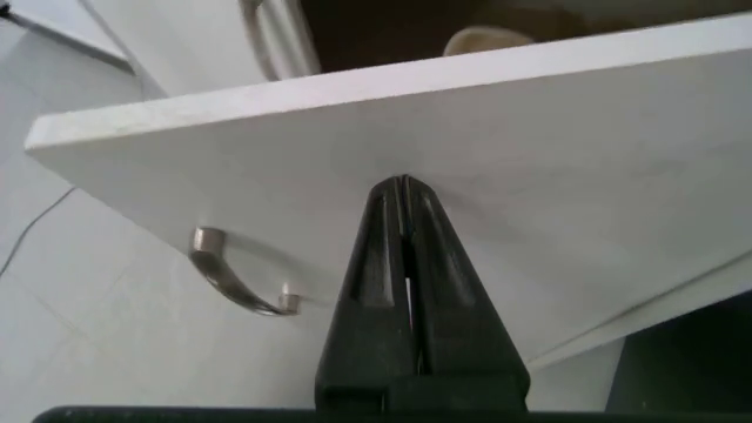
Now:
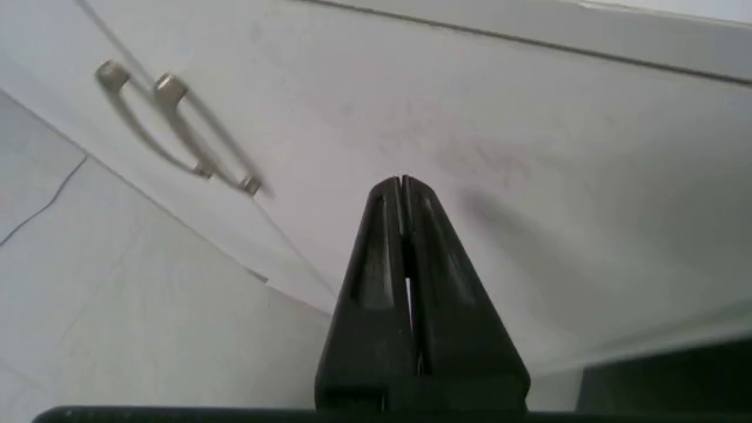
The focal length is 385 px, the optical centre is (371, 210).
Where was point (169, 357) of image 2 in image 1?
[206, 319]
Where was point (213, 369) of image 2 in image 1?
[247, 333]
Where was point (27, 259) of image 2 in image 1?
[81, 216]
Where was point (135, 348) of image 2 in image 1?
[175, 307]
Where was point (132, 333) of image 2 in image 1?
[172, 293]
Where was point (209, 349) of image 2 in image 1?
[244, 314]
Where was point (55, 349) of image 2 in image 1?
[102, 301]
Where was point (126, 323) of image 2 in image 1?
[167, 283]
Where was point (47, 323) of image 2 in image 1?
[96, 277]
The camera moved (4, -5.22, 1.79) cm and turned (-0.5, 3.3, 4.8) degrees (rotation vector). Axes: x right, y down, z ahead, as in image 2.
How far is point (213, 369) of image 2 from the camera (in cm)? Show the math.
In image 1: (247, 333)
Lens distortion: small
Without the rotation = (247, 333) rotated by (0.5, -3.3, -4.8) degrees = (233, 343)
Shift in y = 343 - 369 = -26 px
Pixels from centre = 343 - 210 = 133 px
Depth = (focal length * move down - pixels from centre * move ahead) / shift = (385 * (-5.22) - 133 * 1.79) / (-26) = (-2009.7 - 238.07) / (-26) = -2247.77 / (-26) = 86.5 cm
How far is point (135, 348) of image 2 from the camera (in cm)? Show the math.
In image 1: (175, 307)
Lens distortion: small
Without the rotation = (175, 307) rotated by (0.5, -3.3, -4.8) degrees = (156, 324)
Shift in y = 324 - 348 = -24 px
Pixels from centre = 324 - 210 = 114 px
Depth = (focal length * move down - pixels from centre * move ahead) / shift = (385 * (-5.22) - 114 * 1.79) / (-24) = (-2009.7 - 204.06) / (-24) = -2213.76 / (-24) = 92.2 cm
